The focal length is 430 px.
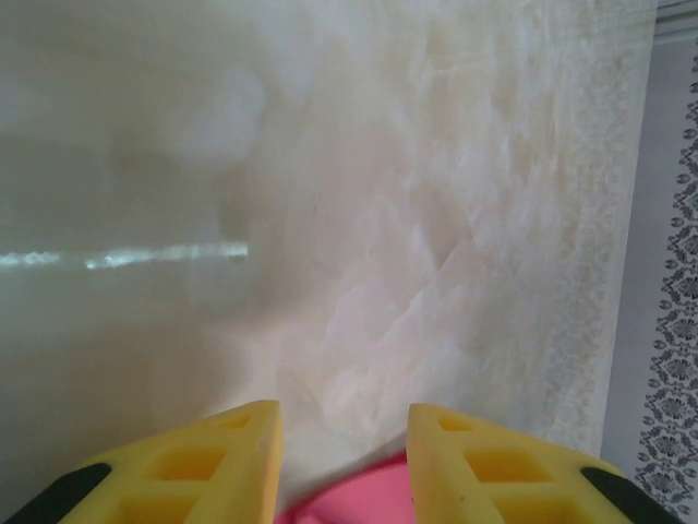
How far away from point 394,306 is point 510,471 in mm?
81

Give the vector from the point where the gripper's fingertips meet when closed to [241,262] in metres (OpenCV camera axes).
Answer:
(-0.024, -0.035, 0.005)

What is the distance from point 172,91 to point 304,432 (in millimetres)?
93

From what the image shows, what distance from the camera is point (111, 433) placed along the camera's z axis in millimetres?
81

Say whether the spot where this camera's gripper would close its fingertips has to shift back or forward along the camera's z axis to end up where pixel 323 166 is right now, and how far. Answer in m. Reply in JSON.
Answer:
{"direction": "forward", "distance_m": 0.021}

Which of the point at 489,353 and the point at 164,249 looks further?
the point at 489,353

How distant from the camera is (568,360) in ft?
1.209

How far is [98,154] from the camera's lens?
73 mm

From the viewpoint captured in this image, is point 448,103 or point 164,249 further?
point 448,103

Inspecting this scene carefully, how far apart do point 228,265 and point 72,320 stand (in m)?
0.032

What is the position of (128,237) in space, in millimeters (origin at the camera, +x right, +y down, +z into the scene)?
(-39, -5, 78)

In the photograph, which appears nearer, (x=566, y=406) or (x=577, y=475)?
(x=577, y=475)

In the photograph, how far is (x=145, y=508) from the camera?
0.191ft

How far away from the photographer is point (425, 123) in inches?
5.89

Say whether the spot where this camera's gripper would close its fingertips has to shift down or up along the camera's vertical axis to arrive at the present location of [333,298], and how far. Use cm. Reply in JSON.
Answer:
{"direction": "up", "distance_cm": 2.5}

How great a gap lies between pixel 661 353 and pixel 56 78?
2.522ft

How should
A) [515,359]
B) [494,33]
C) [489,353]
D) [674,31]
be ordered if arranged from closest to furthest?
[494,33] → [489,353] → [515,359] → [674,31]

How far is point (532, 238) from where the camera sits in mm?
252

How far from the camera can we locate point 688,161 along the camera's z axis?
57.2cm

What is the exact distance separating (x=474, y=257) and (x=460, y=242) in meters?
0.017

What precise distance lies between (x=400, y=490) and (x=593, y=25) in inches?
12.97

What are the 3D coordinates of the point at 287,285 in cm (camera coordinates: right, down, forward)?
(-1.4, 0.5, 11.0)

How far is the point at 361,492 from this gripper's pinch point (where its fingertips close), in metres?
0.066

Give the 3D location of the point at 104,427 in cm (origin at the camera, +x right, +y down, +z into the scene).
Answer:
(-4.4, 3.0, 7.9)

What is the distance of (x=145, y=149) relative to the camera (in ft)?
0.259

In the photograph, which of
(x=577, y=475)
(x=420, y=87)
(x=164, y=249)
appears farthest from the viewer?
(x=420, y=87)

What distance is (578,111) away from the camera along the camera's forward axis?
29.5cm
